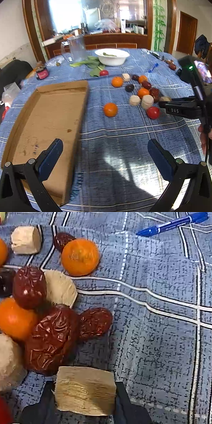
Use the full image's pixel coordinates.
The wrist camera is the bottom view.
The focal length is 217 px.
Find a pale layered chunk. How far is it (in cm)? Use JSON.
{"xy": [86, 391], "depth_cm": 10.3}
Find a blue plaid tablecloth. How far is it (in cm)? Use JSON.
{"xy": [209, 356], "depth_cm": 13.5}
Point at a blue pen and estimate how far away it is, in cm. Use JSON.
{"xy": [174, 224], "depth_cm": 21.4}
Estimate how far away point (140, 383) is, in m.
0.129
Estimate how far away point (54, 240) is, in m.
0.194
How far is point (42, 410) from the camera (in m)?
0.091
